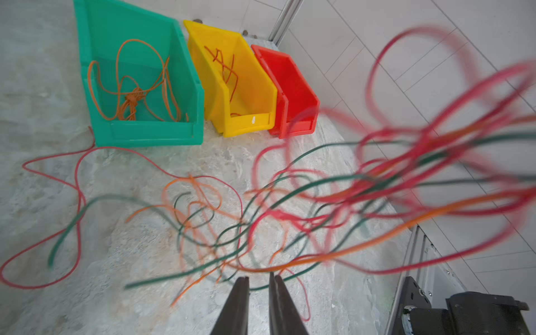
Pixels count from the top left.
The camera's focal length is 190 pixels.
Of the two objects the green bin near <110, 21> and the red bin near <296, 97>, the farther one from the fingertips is the red bin.
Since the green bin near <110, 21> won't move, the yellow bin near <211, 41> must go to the left in the image to meet it.
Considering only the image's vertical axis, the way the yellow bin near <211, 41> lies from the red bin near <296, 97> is up.
